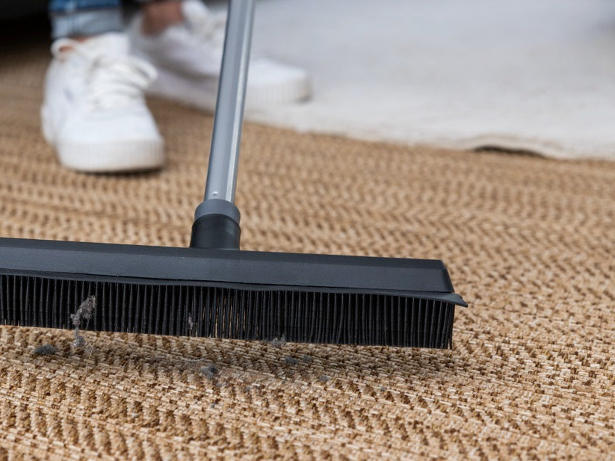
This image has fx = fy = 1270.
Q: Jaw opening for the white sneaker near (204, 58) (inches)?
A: 4.0 inches
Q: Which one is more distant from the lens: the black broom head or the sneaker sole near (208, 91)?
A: the sneaker sole
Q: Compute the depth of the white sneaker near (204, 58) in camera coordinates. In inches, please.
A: 52.4 inches
